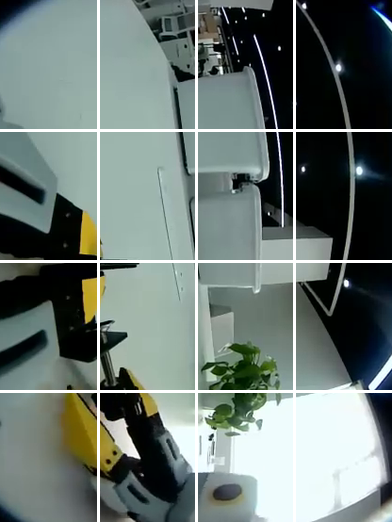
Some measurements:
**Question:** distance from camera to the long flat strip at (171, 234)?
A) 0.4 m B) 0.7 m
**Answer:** A

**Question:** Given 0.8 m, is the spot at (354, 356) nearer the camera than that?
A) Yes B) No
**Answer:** B

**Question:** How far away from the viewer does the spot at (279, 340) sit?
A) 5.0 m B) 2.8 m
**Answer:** B

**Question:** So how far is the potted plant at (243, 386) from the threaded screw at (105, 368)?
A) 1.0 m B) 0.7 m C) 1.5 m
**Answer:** B

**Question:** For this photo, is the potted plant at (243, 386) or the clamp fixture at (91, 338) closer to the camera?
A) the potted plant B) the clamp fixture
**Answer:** B

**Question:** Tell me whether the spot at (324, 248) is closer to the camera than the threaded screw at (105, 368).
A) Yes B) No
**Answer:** B

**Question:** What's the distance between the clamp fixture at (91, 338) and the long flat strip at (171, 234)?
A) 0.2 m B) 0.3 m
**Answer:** B

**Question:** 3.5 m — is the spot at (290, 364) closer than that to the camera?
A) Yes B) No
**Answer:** A

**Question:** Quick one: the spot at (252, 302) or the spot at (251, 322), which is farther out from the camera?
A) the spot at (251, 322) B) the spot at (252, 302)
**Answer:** B

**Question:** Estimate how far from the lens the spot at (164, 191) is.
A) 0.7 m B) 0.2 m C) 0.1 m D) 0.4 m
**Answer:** D

